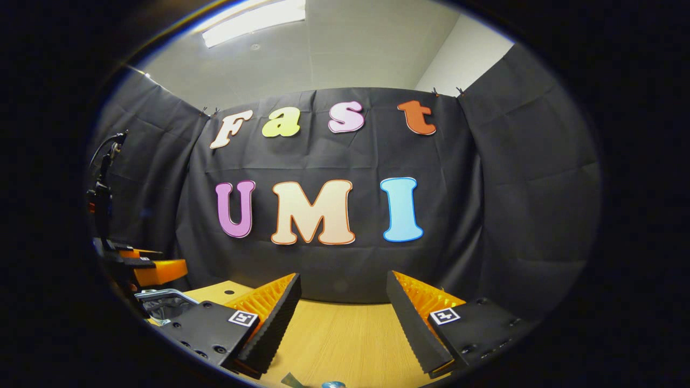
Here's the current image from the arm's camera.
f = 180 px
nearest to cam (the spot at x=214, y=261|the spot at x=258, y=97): the spot at x=214, y=261
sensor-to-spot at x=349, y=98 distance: 90.5cm
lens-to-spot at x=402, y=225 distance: 71.1cm
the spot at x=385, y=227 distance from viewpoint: 71.6cm
